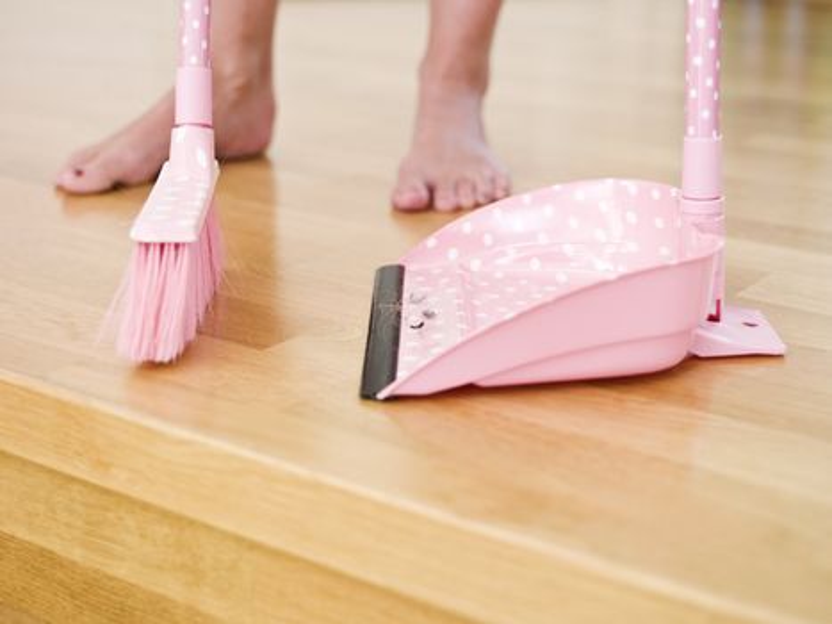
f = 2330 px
- depth order the broom bristles at column 168, row 295 vs the spot at pixel column 136, row 168 - farther: The spot at pixel column 136, row 168
- the dustpan black rubber lip at column 383, row 332 range from camera: 1.88 m
- the spot at pixel column 467, row 106 depth: 2.54 m
- estimated 3D distance, the broom bristles at column 168, row 295 to the dustpan black rubber lip at column 383, row 332: 0.19 m
